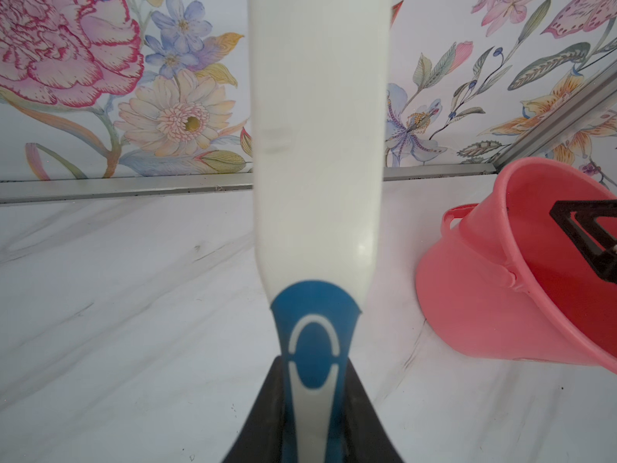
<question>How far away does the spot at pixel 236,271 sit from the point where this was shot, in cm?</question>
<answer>33.3 cm, roughly.</answer>
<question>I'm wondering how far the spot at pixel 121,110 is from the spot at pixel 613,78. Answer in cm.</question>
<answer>Best guess: 71.0 cm.</answer>
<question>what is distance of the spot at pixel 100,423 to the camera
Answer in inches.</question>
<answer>Depth: 9.7 in.</answer>
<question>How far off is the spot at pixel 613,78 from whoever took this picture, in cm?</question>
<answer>The camera is 39.8 cm from the spot at pixel 613,78.</answer>
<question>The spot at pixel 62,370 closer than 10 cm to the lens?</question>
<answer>No</answer>
